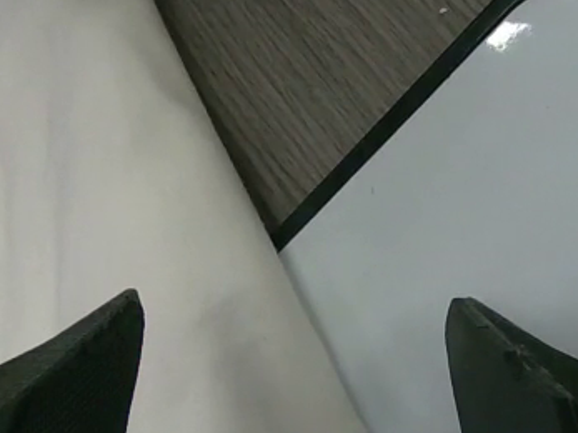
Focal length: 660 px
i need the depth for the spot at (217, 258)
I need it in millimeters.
Approx. 185 mm.
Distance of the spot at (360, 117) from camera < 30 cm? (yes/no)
Yes.
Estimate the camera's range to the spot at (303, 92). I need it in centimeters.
Approx. 19.7 cm.
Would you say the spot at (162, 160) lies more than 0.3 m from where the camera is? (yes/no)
No.
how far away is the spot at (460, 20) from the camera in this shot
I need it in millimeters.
Approx. 169 mm.
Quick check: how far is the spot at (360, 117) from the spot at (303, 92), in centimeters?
Approx. 2.2 cm.
